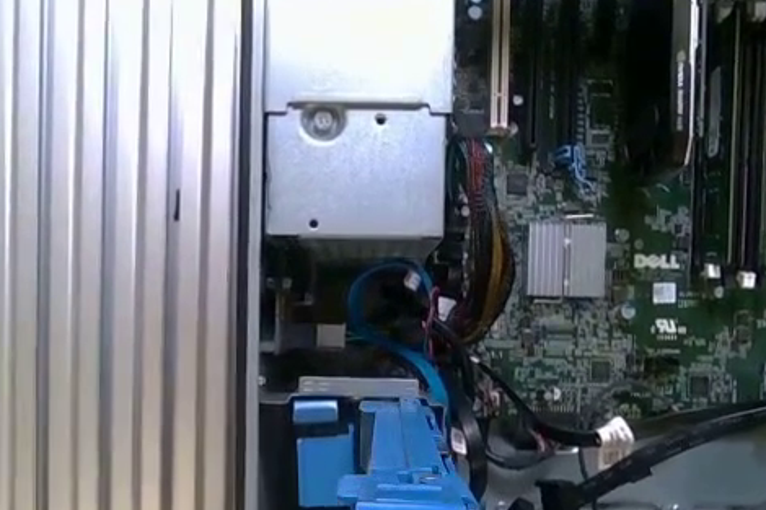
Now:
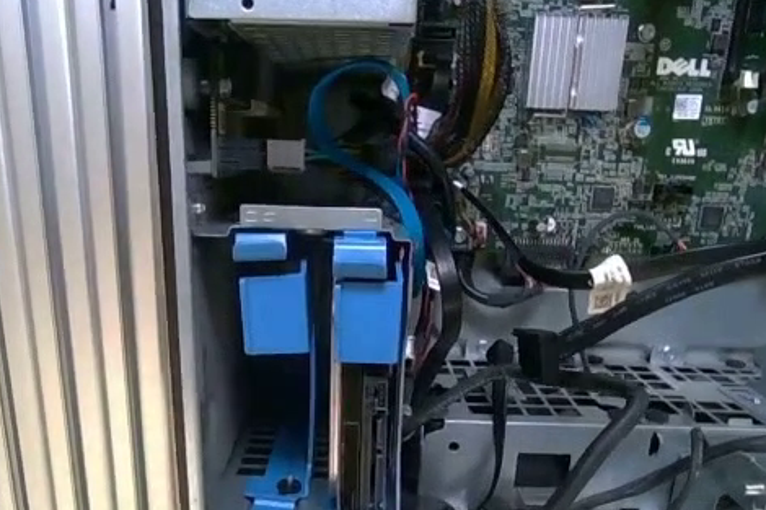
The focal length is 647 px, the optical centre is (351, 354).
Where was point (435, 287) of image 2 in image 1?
[461, 450]
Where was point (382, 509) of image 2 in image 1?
out of view
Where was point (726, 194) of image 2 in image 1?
[709, 365]
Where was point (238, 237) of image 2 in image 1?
[296, 403]
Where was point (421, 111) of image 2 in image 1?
[441, 300]
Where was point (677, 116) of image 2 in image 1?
[656, 300]
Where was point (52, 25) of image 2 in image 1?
[125, 233]
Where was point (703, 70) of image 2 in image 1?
[673, 264]
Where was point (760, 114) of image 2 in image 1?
[726, 298]
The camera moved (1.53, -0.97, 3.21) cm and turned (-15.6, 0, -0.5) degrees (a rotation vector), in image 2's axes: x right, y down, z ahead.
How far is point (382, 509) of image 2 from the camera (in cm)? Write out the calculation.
In image 1: out of view, so can't triangulate
Depth by eye ≈ 22.9 cm
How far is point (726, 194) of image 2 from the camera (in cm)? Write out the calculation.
In image 1: (709, 365)
Lens distortion: small
Corrected for the turn = (709, 365) rotated by (15.6, 0, 0.5) degrees = (721, 188)
Disparity in y = 188 - 194 = -6 px, too small to triangulate
Depth by eye ≈ 32.6 cm
